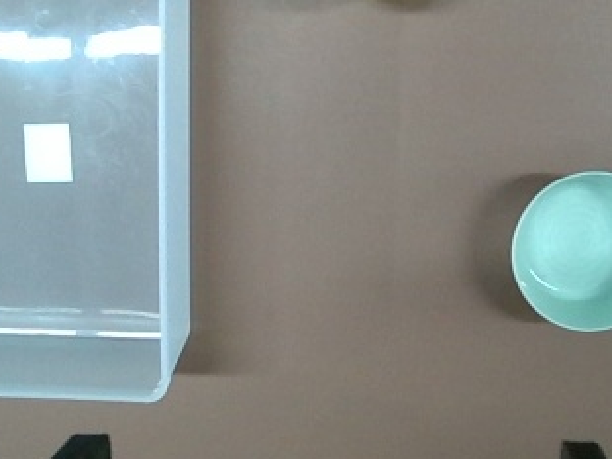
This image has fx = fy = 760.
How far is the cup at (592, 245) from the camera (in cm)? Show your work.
True span ≈ 12.2 cm
Opposite edges: (592, 171), (592, 330)
Apparent span = 330 − 171 = 159 px
Distance from the camera = focal length × true span ÷ apparent span = 760 × 12.2 ÷ 159 = 58.3 cm
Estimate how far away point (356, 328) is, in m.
0.61
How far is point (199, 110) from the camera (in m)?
0.59
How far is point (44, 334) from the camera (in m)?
0.61
